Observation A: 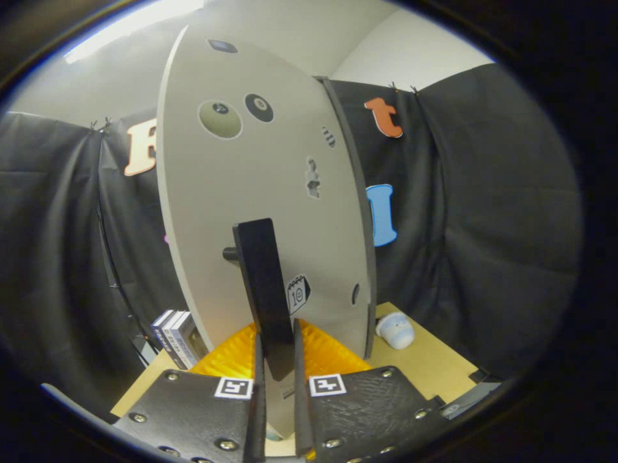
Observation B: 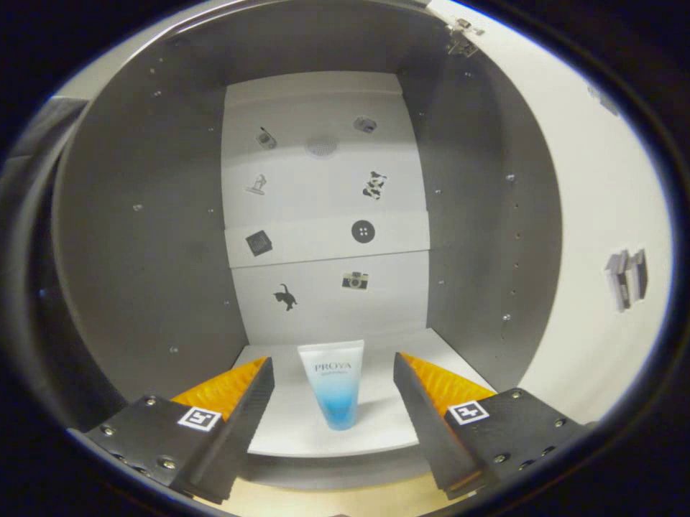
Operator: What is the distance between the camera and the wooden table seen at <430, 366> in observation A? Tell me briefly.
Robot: I'd say 0.373 m.
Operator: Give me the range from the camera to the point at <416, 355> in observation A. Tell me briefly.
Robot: 0.432 m, roughly.
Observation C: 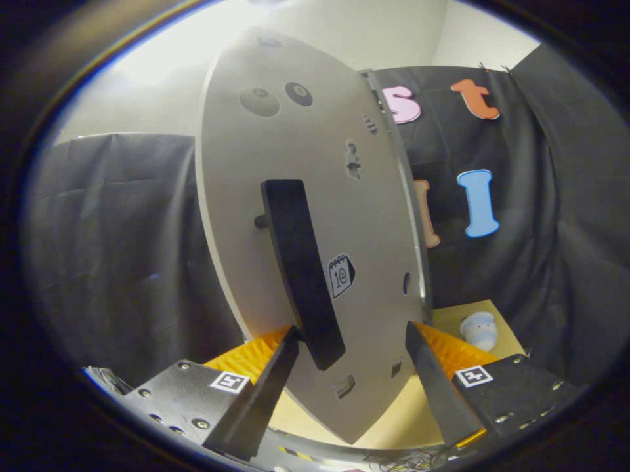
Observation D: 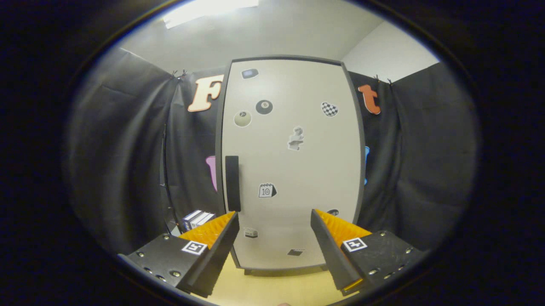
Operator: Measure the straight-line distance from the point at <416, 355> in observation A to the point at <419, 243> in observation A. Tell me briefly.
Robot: About 0.501 m.
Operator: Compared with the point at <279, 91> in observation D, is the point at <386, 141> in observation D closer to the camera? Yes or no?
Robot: no
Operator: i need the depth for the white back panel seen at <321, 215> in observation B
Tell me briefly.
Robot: 0.368 m, roughly.
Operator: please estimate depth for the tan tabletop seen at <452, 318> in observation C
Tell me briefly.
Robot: About 0.559 m.
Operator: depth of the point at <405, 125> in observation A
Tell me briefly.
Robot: Approximately 0.719 m.
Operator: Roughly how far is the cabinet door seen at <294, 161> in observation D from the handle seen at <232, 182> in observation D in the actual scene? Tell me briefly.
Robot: Close to 0.128 m.
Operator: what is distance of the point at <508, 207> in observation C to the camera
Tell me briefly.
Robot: Maybe 0.481 m.
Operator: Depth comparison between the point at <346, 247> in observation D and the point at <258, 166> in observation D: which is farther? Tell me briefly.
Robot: It would be the point at <258, 166> in observation D.
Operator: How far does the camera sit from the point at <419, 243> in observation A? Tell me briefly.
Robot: About 0.778 m from the camera.
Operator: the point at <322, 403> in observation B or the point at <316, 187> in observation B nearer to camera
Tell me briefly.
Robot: the point at <322, 403> in observation B
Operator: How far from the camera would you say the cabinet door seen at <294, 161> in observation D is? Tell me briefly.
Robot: The depth is 0.271 m.
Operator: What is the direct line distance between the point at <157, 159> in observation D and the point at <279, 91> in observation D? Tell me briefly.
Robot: 0.914 m
